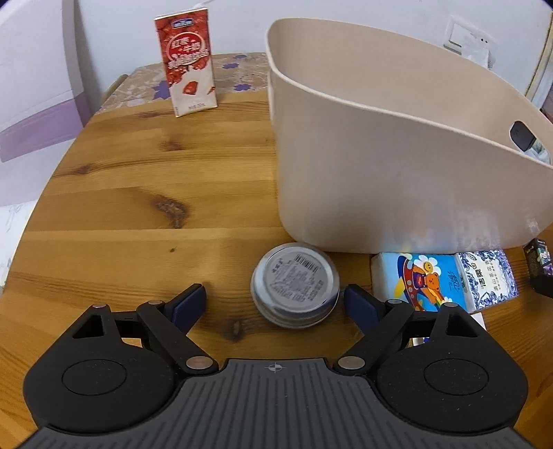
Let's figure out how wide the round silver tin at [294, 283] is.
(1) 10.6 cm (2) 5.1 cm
2
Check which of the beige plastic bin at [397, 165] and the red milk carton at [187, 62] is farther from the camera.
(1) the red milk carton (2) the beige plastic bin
1
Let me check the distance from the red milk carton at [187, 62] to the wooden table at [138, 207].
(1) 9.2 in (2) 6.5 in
2
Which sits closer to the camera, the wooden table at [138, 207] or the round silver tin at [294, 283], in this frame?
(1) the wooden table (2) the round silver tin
2
